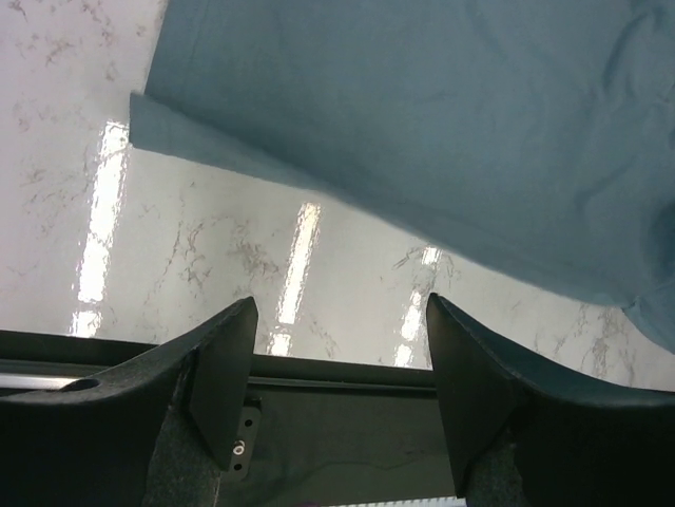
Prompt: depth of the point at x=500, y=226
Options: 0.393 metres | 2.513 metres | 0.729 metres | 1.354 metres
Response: 0.393 metres

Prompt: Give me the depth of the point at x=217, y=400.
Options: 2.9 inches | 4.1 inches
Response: 4.1 inches

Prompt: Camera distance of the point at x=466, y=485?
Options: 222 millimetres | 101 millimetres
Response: 101 millimetres

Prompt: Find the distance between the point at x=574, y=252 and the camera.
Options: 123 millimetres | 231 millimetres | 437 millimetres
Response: 437 millimetres

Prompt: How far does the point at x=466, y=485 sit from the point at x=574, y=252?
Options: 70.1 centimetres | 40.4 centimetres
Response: 40.4 centimetres

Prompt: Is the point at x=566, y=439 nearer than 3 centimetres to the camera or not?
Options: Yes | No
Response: No

